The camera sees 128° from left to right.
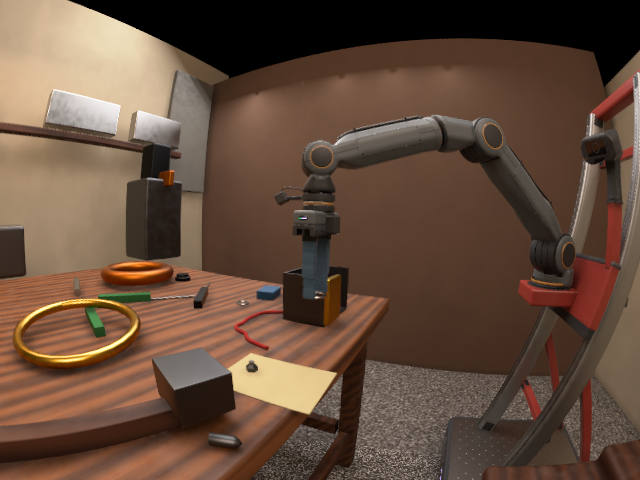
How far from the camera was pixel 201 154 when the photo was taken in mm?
2553

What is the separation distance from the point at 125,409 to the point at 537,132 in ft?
7.59

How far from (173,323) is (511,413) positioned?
1.77 metres

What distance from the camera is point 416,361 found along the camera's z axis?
1.90 metres

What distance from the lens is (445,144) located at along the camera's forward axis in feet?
1.93

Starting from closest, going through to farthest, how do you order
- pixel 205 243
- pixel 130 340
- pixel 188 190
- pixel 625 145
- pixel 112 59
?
pixel 130 340
pixel 625 145
pixel 112 59
pixel 188 190
pixel 205 243

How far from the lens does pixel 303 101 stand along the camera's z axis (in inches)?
85.74

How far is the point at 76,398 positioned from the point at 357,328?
2.062ft

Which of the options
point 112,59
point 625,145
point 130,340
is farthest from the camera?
point 112,59

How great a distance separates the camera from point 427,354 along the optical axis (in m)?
1.87

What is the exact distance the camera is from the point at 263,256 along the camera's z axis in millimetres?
2401

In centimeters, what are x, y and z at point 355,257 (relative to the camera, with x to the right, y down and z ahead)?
(25.8, 12.7, 206.6)

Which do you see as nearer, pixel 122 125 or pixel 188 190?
pixel 122 125

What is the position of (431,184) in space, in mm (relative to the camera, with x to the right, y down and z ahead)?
(755, -376, 1815)

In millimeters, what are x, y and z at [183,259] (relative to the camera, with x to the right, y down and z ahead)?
(-1297, 185, 2506)

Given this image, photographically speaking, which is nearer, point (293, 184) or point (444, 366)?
point (444, 366)

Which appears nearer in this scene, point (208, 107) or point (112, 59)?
point (112, 59)

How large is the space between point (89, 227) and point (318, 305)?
1925mm

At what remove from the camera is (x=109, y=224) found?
177.4 centimetres

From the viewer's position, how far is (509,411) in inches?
47.42

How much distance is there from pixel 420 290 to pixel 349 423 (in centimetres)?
115.6

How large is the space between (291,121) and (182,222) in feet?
4.45

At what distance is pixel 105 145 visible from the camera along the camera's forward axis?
1506mm
